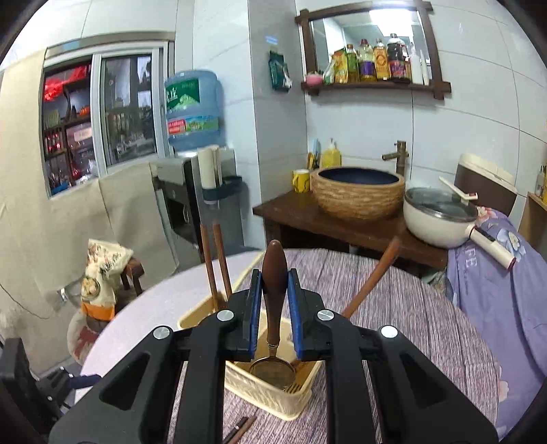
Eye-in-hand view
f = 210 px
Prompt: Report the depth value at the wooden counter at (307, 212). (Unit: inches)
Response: ~33.0 inches.

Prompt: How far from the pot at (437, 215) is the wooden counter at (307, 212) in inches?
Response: ~19.6 inches.

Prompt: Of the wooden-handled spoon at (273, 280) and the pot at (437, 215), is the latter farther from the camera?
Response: Yes.

